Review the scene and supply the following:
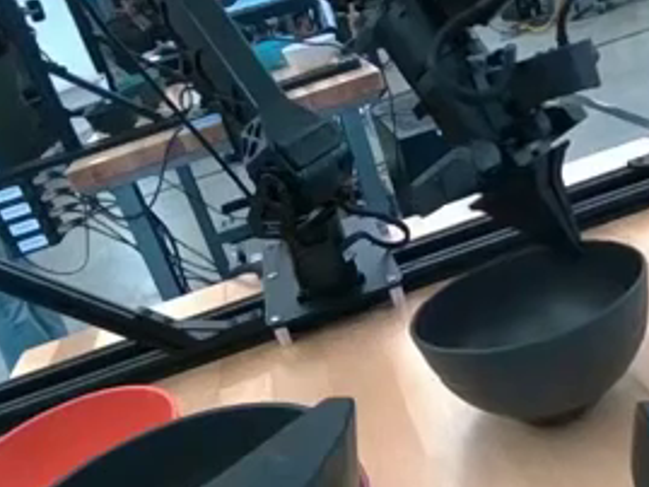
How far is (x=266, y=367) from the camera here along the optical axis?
2.205 feet

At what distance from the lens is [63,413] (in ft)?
1.802

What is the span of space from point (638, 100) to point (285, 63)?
2658 mm

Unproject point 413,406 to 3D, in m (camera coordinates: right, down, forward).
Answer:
(0.064, 0.115, 0.539)

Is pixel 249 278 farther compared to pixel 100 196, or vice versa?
pixel 100 196

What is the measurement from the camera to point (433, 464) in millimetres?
472

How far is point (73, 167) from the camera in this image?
2.073m

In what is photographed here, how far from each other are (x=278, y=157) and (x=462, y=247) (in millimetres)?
191

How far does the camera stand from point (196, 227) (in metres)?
2.620

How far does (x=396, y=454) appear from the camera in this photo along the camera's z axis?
496mm

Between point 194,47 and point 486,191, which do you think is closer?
point 486,191

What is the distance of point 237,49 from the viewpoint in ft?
2.225

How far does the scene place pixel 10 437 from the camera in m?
0.533

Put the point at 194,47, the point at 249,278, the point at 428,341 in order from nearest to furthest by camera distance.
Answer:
the point at 428,341 < the point at 194,47 < the point at 249,278

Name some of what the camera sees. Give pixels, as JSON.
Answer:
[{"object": "black bowl", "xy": [529, 324]}]

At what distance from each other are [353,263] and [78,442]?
0.286 metres

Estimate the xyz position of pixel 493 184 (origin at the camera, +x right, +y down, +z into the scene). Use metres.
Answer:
(0.114, -0.040, 0.518)

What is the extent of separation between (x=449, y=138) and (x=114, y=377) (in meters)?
0.382
